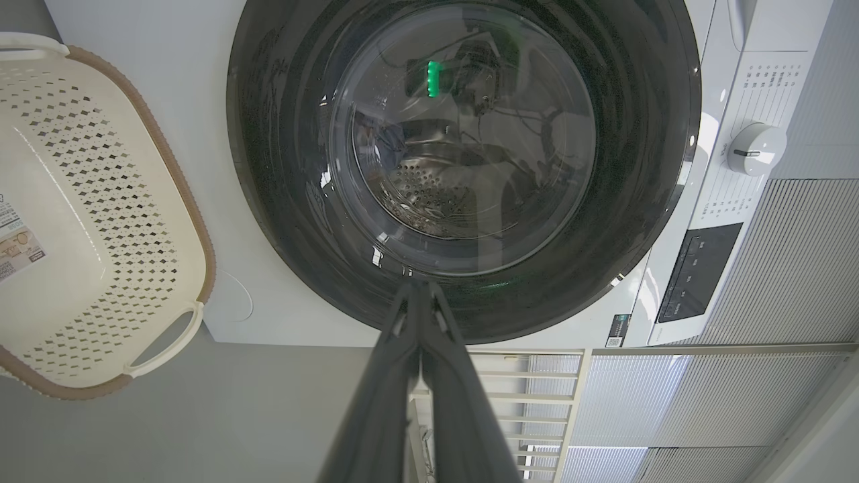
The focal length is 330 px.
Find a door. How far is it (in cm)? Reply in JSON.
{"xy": [282, 168], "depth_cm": 33.2}
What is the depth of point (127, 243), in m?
0.381
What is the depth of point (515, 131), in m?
0.339
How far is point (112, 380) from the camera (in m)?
0.277
